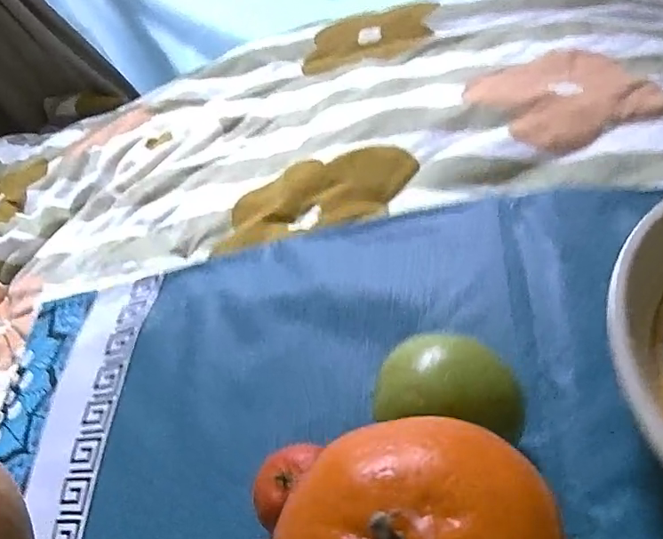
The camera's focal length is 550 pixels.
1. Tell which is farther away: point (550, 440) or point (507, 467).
point (550, 440)
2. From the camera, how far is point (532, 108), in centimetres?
68.6
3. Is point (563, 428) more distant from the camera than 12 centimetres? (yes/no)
Yes.
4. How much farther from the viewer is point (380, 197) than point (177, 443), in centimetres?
39.6
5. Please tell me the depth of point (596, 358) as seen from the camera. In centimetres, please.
20.6
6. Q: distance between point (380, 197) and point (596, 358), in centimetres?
46.4
